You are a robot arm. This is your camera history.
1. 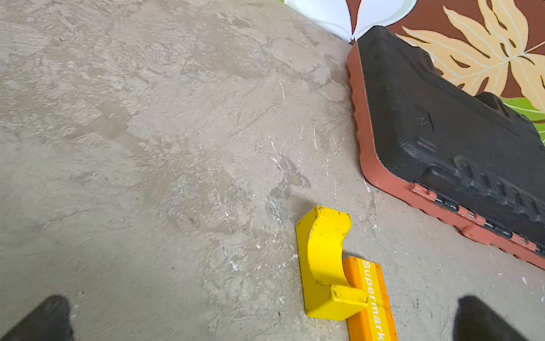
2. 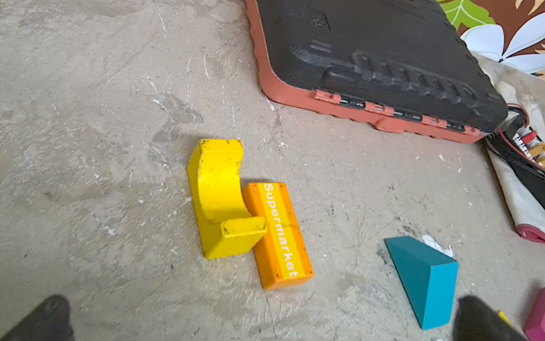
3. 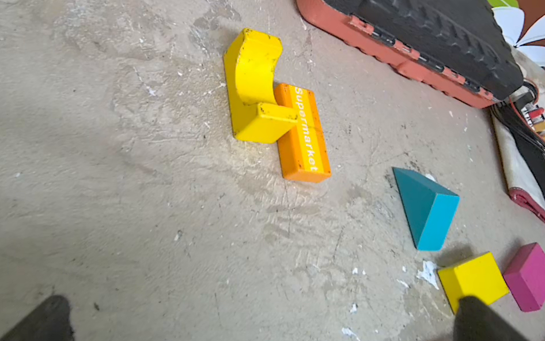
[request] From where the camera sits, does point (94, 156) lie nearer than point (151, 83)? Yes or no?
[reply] yes
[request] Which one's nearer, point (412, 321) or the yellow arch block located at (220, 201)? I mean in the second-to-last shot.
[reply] the yellow arch block located at (220, 201)
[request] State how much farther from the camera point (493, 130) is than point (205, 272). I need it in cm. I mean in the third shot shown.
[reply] 26.0 centimeters
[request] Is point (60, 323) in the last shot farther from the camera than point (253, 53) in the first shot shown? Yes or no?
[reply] no
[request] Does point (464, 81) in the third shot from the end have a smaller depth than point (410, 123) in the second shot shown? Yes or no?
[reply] no
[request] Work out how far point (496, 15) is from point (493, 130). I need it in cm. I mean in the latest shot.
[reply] 29.7 centimeters
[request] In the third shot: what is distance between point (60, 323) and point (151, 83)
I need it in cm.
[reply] 13.7 centimeters
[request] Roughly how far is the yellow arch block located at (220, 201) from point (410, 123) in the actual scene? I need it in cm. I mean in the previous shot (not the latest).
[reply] 21.1 centimeters
